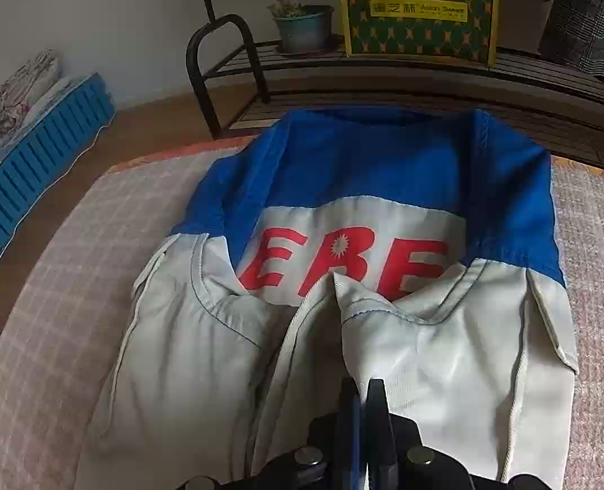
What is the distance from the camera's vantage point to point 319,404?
0.146 metres

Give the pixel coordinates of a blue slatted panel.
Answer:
(7, 237)

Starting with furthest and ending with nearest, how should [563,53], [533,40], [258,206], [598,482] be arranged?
[533,40] > [563,53] > [258,206] > [598,482]

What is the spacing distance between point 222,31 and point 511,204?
1451 millimetres

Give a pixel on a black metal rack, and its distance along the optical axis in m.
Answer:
(464, 67), 0.653 m

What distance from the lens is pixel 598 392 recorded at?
134mm

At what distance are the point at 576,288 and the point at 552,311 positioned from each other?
0.064 meters

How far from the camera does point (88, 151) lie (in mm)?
1474

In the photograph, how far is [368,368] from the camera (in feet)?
0.431

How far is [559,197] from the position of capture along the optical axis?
23.9 cm

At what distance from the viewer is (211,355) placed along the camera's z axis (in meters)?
0.183

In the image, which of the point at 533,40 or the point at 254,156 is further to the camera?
the point at 533,40

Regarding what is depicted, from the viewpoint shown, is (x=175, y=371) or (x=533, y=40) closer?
(x=175, y=371)

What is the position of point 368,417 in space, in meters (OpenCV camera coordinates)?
(0.018, 0.050, 0.090)

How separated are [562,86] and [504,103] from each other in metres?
0.340

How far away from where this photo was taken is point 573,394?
14.0 cm

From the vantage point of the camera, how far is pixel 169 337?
19.6cm

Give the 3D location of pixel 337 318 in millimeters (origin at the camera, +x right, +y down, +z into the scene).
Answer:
(17, 36, 166)

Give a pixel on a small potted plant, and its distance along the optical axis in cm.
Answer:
(301, 26), 76.0 cm

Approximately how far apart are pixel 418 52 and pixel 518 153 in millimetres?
591
